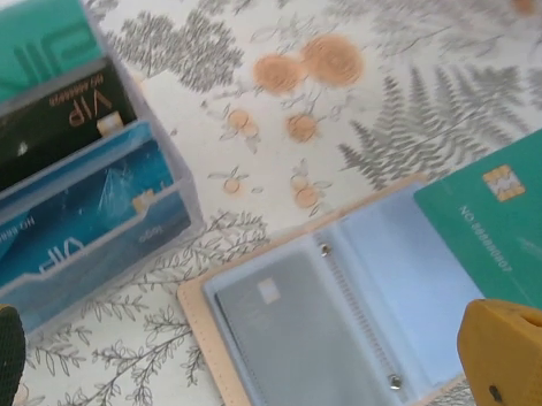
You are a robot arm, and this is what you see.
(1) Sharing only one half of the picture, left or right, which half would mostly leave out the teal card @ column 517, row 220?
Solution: left
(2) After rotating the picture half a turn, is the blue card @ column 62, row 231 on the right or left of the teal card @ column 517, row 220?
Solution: right
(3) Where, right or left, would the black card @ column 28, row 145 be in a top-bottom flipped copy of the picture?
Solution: left
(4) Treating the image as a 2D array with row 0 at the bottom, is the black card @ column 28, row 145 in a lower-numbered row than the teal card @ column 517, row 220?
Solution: no
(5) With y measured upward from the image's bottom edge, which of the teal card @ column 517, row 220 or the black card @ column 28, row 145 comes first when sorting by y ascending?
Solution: the teal card
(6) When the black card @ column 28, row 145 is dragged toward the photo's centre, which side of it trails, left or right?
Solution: left
